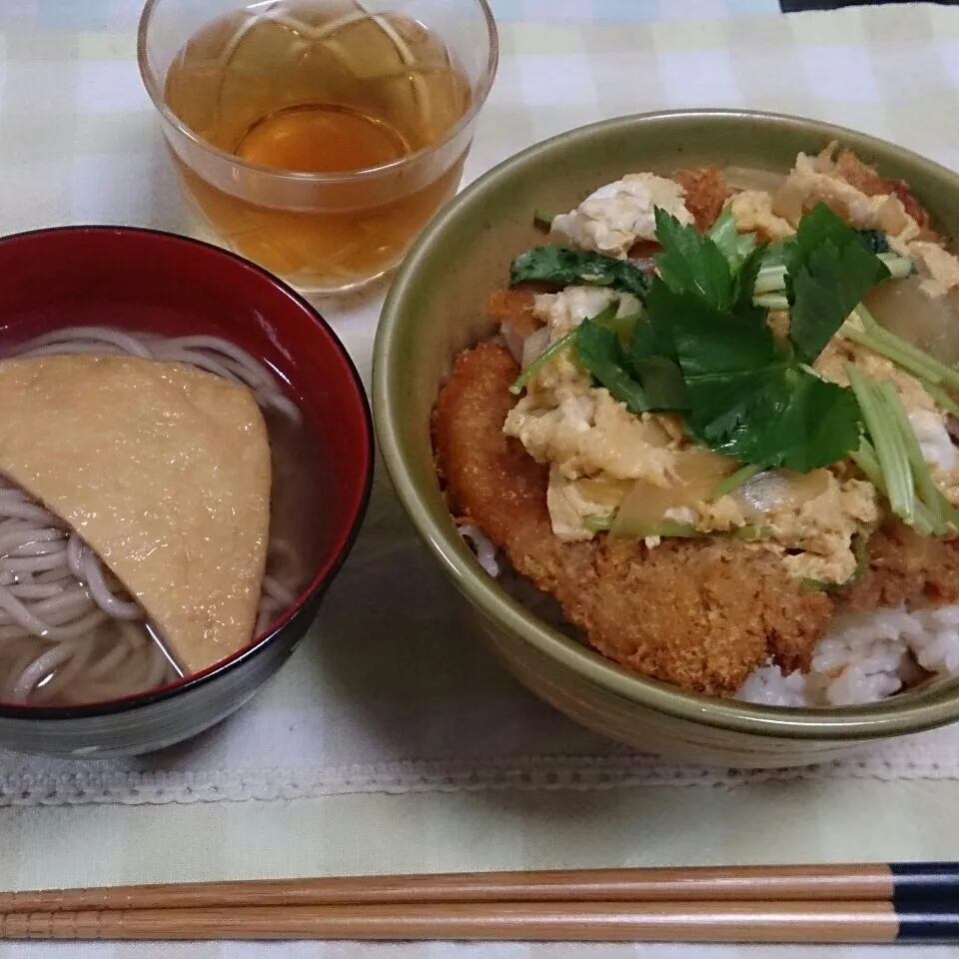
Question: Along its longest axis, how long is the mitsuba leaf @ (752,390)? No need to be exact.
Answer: 61 millimetres

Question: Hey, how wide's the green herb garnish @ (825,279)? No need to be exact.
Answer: 25 millimetres

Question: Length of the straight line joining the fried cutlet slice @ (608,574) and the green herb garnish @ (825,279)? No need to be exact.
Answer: 91 millimetres

